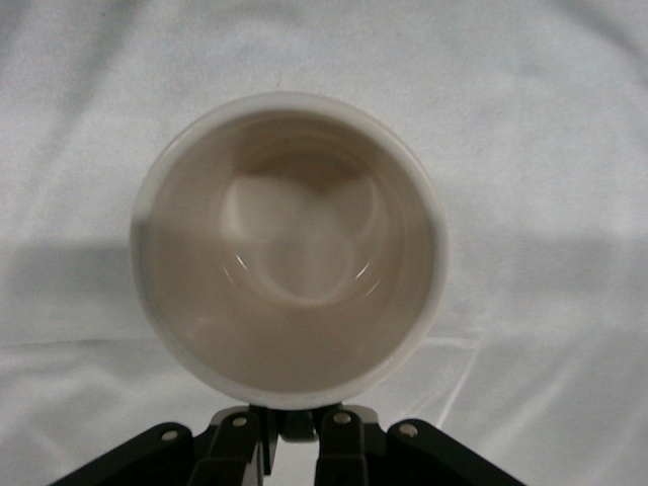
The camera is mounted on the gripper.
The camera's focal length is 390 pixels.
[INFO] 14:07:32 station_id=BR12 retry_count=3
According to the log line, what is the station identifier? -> The station identifier is BR12.
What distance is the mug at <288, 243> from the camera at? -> 19.2 cm.
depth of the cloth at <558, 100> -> 21.5 cm.
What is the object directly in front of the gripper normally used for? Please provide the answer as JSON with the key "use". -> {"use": "holding beverages for drinking"}
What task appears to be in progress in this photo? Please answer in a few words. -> Grasping a cup
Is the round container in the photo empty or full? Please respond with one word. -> Empty
